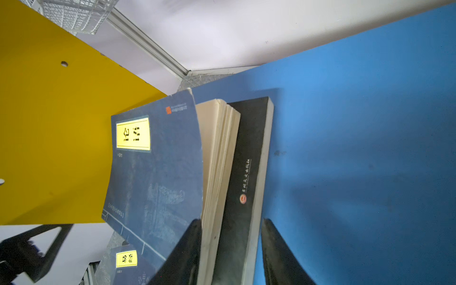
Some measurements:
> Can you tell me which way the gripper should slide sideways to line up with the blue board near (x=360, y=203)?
right
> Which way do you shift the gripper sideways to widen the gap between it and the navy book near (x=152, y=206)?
right
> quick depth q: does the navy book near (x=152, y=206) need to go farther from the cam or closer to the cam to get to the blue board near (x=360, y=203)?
closer
